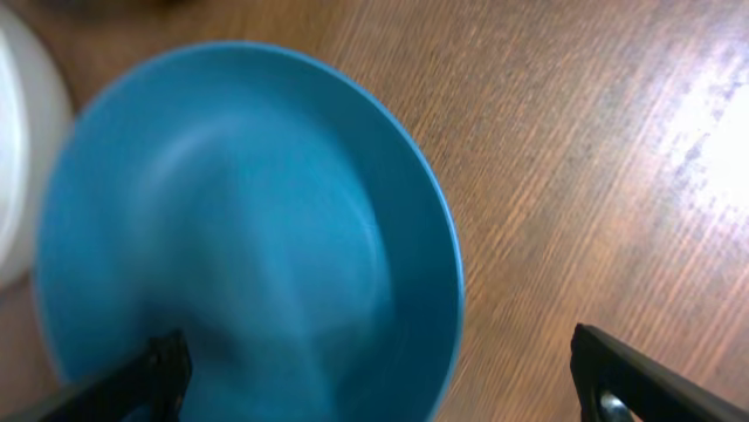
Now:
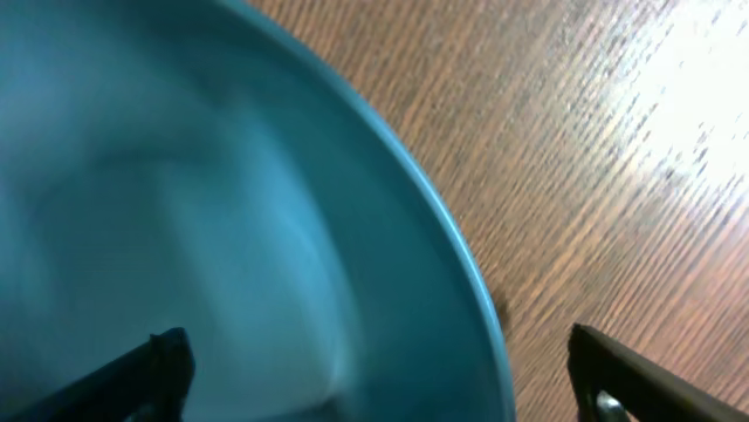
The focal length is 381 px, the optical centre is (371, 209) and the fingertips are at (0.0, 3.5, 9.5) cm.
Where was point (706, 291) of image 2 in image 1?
[606, 233]
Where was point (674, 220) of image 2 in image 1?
[578, 188]
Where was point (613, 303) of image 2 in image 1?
[548, 243]
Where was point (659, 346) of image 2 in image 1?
[582, 273]
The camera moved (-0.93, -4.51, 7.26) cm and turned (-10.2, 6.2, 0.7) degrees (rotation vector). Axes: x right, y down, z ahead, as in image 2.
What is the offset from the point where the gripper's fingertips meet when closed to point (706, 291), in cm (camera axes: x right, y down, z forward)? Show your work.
Same point in image 1: (606, 233)
Lens distortion: small
Corrected for the turn = (606, 233) rotated by (10.2, -6.2, -0.7) degrees = (553, 163)
Shift in x = 553 - 706 = -153 px
Pixels from centre = 553 - 371 = 182 px
Depth = (focal length · move right - pixels from centre · move ahead) / shift = (381 · (-0.93) - 182 · 7.26) / (-153) = (-354.33 - 1321.32) / (-153) = -1675.65 / (-153) = 11.0 cm
Right of the camera = (x - centre x) · depth / focal length = (706 - 371) · 11.0 / 381 = 9.7 cm
Down from the camera = (y - centre y) · depth / focal length = (291 - 209) · 11.0 / 381 = 2.4 cm
From the fingertips = (right, down, depth) - fingertips = (9.7, 2.4, 11.0) - (0.0, 3.5, 9.5) = (9.7, -1.1, 1.5) cm
Would closing now pinch that exact spot? no
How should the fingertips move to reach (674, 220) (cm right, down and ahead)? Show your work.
Same point in image 1: (578, 188)
Lens distortion: small
Corrected for the turn = (578, 188) rotated by (10.2, -6.2, -0.7) degrees = (531, 119)
Shift in x = 531 - 674 = -143 px
Pixels from centre = 531 - 371 = 160 px
Depth = (focal length · move right - pixels from centre · move ahead) / shift = (381 · (-0.93) - 160 · 7.26) / (-143) = (-354.33 - 1161.6) / (-143) = -1515.93 / (-143) = 10.6 cm
Right of the camera ≈ 8.6 cm
Down from the camera ≈ 0.3 cm
From the fingertips = (right, down, depth) - fingertips = (8.6, 0.3, 10.6) - (0.0, 3.5, 9.5) = (8.6, -3.2, 1.1) cm
Would closing now pinch that exact spot? no
